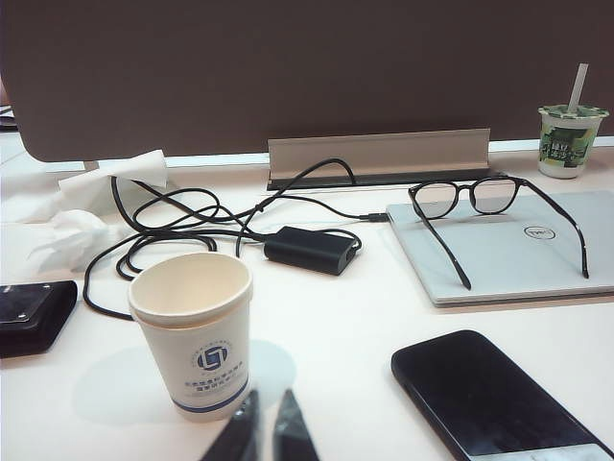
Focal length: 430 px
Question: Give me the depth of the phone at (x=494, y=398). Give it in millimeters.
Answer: 287

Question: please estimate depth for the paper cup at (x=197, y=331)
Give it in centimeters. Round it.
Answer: 25

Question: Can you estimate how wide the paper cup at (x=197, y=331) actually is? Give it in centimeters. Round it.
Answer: 6

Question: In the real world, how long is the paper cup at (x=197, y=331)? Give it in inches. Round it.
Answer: 4

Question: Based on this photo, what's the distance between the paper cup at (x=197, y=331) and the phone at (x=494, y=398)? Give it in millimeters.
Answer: 196

